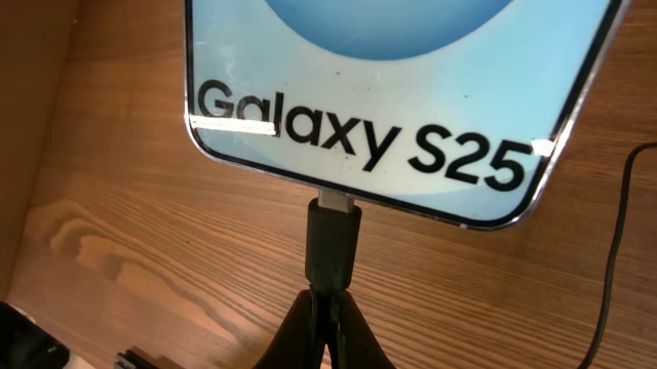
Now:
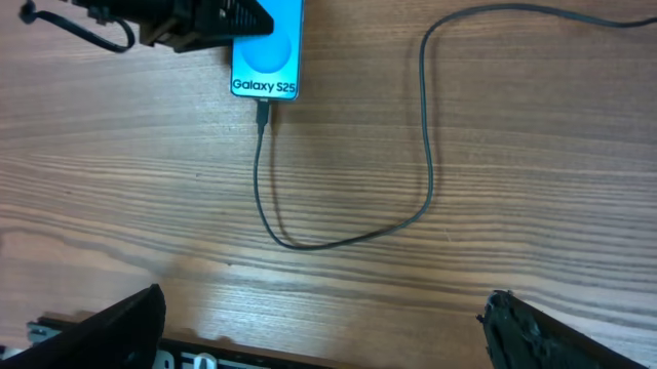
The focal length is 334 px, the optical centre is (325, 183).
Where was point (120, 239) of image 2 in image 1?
[220, 300]
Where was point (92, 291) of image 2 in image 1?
[180, 342]
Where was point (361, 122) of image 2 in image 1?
[500, 252]
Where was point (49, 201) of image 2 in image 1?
[169, 245]
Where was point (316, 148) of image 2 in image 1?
[442, 266]
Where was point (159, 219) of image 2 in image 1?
[261, 292]
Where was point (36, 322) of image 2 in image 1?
[124, 354]
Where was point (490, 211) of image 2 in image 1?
out of view
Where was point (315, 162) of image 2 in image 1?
[438, 281]
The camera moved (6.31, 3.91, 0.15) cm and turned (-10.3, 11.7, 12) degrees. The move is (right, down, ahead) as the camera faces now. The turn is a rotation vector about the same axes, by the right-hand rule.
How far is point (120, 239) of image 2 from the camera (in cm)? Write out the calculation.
Match in image 1: (220, 300)
Lens distortion: small
Without the rotation = (220, 300) rotated by (10.3, -11.7, -12) degrees = (169, 269)
Parallax in x = 169 − 120 = 49 px
Pixels from centre = 169 − 325 = -156 px
Depth = (focal length × move right − pixels from centre × move ahead) ÷ parallax = (334 × 6.31 − (-156) × 0.15) ÷ 49 = (2107.54 − (-23.4)) ÷ 49 = 2130.94 ÷ 49 = 43.5 cm
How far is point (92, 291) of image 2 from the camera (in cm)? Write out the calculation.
Match in image 1: (180, 342)
Lens distortion: small
Without the rotation = (180, 342) rotated by (10.3, -11.7, -12) degrees = (139, 320)
Parallax in x = 139 − 92 = 47 px
Pixels from centre = 139 − 325 = -186 px
Depth = (focal length × move right − pixels from centre × move ahead) ÷ parallax = (334 × 6.31 − (-186) × 0.15) ÷ 47 = (2107.54 − (-27.9)) ÷ 47 = 2135.44 ÷ 47 = 45.4 cm
